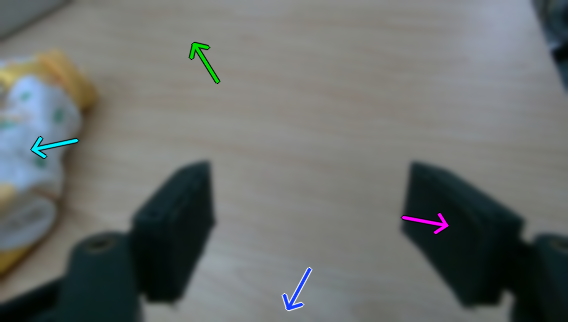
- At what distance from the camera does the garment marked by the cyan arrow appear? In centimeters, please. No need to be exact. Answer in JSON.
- {"estimate_cm": 17}
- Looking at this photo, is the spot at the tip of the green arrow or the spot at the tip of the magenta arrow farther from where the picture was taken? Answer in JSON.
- {"estimate": "spot at the tip of the green arrow"}
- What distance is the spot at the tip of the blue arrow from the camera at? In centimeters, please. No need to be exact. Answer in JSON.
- {"estimate_cm": 14}
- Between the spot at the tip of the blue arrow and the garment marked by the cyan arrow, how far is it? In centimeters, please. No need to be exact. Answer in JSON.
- {"estimate_cm": 17}
